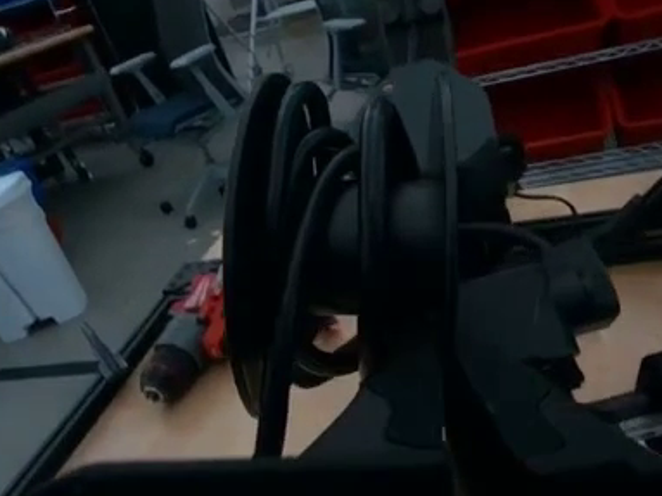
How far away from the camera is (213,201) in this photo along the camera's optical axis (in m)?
3.147

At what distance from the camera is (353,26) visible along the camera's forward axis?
2.893m

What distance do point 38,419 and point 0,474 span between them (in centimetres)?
21.3

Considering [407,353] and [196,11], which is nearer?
[407,353]

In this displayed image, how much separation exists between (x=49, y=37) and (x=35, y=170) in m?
0.969

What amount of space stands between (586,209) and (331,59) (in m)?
2.683

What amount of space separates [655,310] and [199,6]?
9.219ft

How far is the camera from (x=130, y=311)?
2.383 m

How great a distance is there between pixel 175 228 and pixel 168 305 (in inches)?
94.71

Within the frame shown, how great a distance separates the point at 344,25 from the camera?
9.494 feet

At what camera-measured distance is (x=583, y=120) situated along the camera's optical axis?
5.795 ft

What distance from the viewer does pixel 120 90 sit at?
391.9cm

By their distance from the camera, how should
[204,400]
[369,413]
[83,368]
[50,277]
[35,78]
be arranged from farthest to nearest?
[35,78], [50,277], [83,368], [204,400], [369,413]

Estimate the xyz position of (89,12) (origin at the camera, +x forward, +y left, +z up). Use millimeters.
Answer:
(4079, 1675, 1642)

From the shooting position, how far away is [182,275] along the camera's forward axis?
2.380 feet

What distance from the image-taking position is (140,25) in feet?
13.565

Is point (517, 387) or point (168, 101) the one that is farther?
point (168, 101)

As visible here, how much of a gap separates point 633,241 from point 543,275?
0.400m

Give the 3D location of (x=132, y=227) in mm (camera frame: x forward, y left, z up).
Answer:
(3182, 1072, 113)

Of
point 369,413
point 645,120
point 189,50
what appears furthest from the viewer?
point 189,50

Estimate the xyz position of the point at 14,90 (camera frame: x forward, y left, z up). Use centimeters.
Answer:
(375.4, 198.9, 99.8)

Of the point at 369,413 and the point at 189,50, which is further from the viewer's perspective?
the point at 189,50

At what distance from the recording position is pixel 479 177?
0.703 ft
